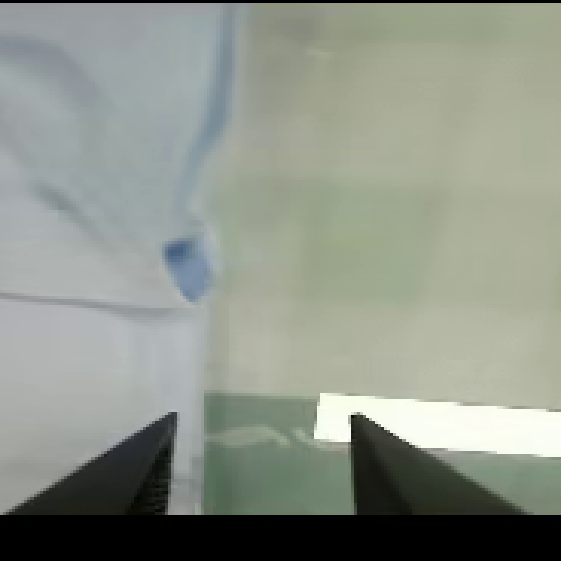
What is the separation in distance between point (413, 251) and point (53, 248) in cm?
11.1

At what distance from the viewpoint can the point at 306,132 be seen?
20.1 cm

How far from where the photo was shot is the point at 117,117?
19.7 cm

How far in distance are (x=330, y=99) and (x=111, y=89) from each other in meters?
0.061

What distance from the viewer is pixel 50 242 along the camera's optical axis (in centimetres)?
21.4

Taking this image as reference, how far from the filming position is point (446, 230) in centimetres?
21.5

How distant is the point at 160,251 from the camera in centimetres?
21.6

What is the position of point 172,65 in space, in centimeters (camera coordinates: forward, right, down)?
(19.1, -3.0, -5.9)

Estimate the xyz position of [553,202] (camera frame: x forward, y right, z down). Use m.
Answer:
(0.211, 0.081, -0.023)

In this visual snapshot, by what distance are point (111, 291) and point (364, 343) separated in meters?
0.084

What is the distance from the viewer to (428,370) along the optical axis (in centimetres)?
23.8

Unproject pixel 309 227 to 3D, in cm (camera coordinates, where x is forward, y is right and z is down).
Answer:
(21.4, 0.9, -1.6)

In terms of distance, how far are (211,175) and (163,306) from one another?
47 mm

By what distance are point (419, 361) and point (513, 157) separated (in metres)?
0.073

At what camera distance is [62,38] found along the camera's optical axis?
187 mm

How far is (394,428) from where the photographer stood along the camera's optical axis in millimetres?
247

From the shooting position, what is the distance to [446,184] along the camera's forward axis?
0.209 metres
